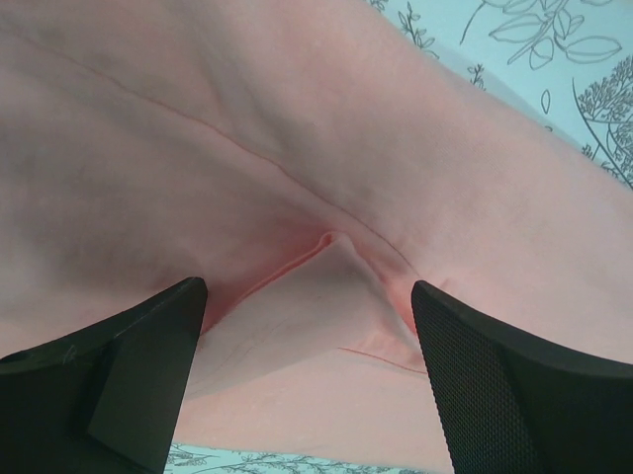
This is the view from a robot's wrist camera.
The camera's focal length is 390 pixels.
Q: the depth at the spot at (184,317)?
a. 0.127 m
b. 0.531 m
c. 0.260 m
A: a
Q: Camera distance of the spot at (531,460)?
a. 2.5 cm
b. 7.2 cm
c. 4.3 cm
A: b
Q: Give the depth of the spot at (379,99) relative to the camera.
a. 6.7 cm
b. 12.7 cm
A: b
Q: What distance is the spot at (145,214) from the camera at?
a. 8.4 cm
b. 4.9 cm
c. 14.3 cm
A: c
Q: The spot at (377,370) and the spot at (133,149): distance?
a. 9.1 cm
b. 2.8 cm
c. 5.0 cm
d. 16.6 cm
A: d
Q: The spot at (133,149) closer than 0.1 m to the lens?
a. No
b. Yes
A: a
